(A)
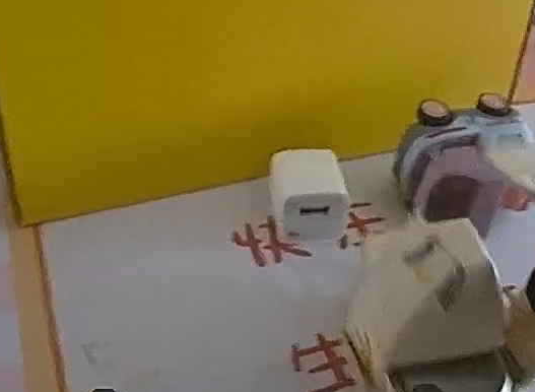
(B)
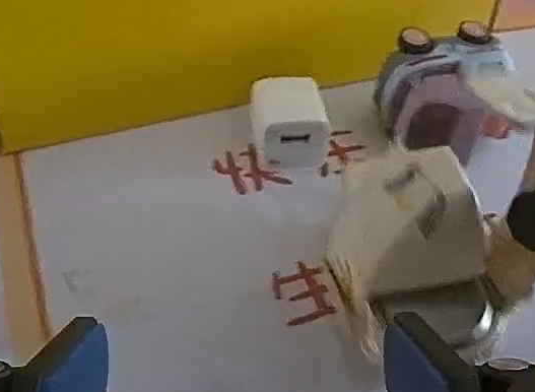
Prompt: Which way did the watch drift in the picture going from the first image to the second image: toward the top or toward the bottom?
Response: Toward the top.

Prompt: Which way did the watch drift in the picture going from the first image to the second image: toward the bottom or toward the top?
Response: Toward the top.

